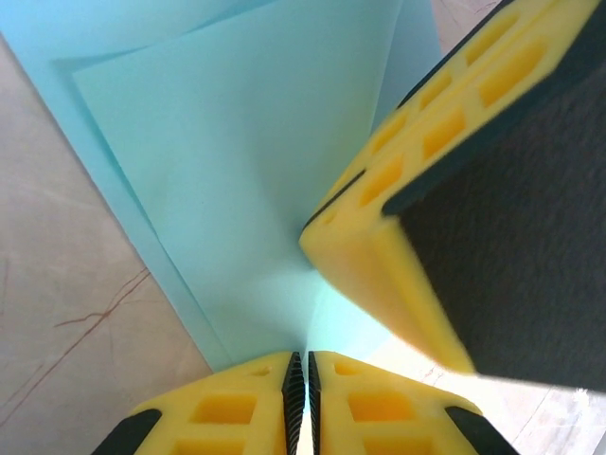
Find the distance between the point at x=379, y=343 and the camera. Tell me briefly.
The point at x=379, y=343 lies at roughly 4.3 in from the camera.
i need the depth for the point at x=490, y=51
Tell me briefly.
The camera is separated from the point at x=490, y=51 by 2.3 in.
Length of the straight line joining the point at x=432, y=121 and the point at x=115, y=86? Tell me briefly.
Between the point at x=432, y=121 and the point at x=115, y=86, the distance is 2.1 in.
